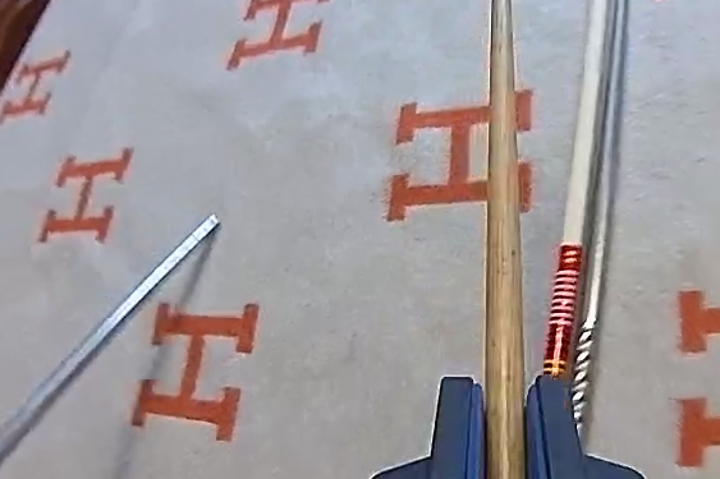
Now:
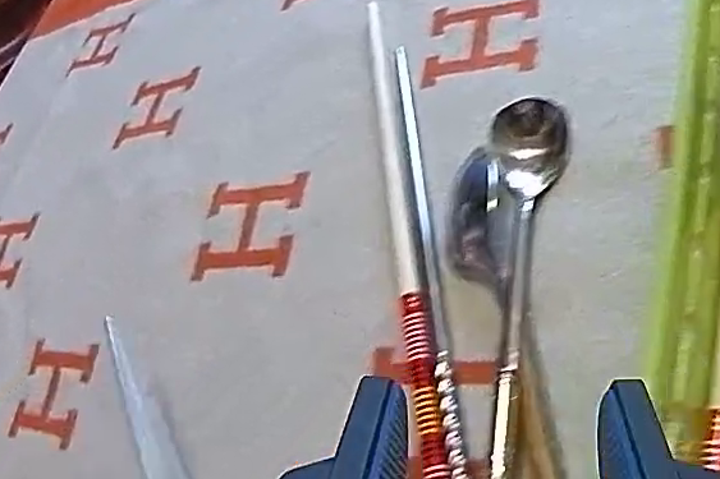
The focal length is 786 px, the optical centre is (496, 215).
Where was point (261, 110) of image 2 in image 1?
[441, 21]
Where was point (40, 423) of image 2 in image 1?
[181, 407]
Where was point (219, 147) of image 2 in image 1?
[389, 64]
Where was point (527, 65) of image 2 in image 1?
out of view
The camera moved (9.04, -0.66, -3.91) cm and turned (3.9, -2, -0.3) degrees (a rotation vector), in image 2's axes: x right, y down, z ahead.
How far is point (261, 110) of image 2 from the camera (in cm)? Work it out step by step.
Match in image 1: (441, 21)
Lens distortion: too large to triangulate
Depth by eye: about 32.2 cm
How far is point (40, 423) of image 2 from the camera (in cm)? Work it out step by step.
Match in image 1: (181, 407)
Lens distortion: too large to triangulate
Depth by eye: about 26.9 cm
